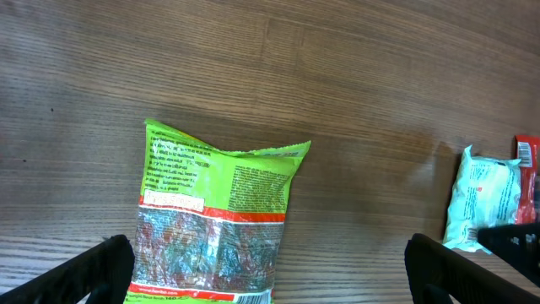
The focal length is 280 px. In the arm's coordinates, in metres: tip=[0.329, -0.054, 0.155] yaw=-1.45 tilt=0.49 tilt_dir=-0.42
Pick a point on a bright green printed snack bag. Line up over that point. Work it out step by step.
Bright green printed snack bag: at (214, 191)
Going straight down, the gripper lands at: (224, 186)
Error right in the image ≈ -0.009 m
Error up in the image ≈ -0.004 m
Image right, in the arm's axes = (cos(yaw), sin(yaw)) = (cos(-1.45), sin(-1.45)) = (0.121, -0.993)
Image up, in the arm's axes = (-sin(yaw), cos(yaw)) = (0.993, 0.121)
Move = error right × image right + error up × image up = -0.009 × (0.121, -0.993) + (-0.004) × (0.993, 0.121) = (-0.005, 0.008) m
New position = tip + move = (0.329, -0.054) + (-0.005, 0.008) = (0.324, -0.046) m
Length of the move = √((-0.005)² + 0.008²) = 0.009 m
Lined up before the move (within 0.02 m)? 0.009 < 0.02, so yes
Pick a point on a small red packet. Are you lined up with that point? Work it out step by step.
Small red packet: at (527, 142)
Going straight down, the gripper lands at: (224, 186)
Error right in the image ≈ 0.407 m
Error up in the image ≈ 0.041 m
Image right, in the arm's axes = (cos(yaw), sin(yaw)) = (cos(-1.45), sin(-1.45)) = (0.121, -0.993)
Image up, in the arm's axes = (-sin(yaw), cos(yaw)) = (0.993, 0.121)
Move = error right × image right + error up × image up = 0.407 × (0.121, -0.993) + 0.041 × (0.993, 0.121) = (0.090, -0.399) m
New position = tip + move = (0.329, -0.054) + (0.090, -0.399) = (0.419, -0.453) m
Length of the move = √(0.090² + (-0.399)²) = 0.409 m
Lined up (within 0.02 m)? 0.409 ≥ 0.02, so no
